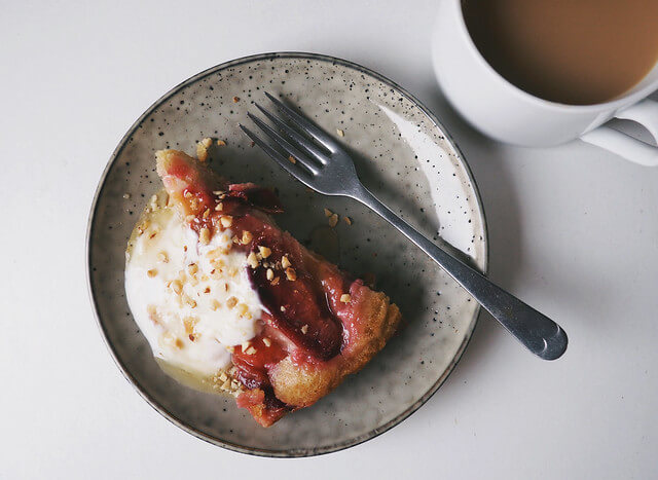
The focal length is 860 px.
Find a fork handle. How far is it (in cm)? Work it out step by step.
Location: (482, 290)
Edge pixels: (357, 189), (562, 352)
Span in the image = sqrt((562 - 357)**2 + (352 - 189)**2) = 262 px
Actual span ~ 12.1 cm
Depth = focal length * actual span / span in the image = 860 * 12.1 / 262 = 39.7 cm
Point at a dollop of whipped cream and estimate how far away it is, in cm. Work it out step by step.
Location: (189, 293)
Edge pixels: (148, 211), (226, 367)
Span in the image = sqrt((226 - 148)**2 + (367 - 211)**2) = 174 px
Actual span ~ 8.2 cm
Depth = focal length * actual span / span in the image = 860 * 8.2 / 174 = 40.5 cm
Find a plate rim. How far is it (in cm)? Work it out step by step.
Location: (146, 394)
Edge pixels: (276, 51), (282, 455)
Span in the image = sqrt((282 - 276)**2 + (455 - 51)**2) = 404 px
Actual span ~ 19.1 cm
Depth = focal length * actual span / span in the image = 860 * 19.1 / 404 = 40.7 cm
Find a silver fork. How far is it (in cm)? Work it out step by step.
Location: (344, 183)
Edge pixels: (249, 115), (560, 353)
Span in the image = sqrt((560 - 249)**2 + (353 - 115)**2) = 392 px
Actual span ~ 18.9 cm
Depth = focal length * actual span / span in the image = 860 * 18.9 / 392 = 41.5 cm
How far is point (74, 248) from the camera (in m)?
0.44
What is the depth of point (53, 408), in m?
0.44
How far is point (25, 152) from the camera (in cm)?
44.3
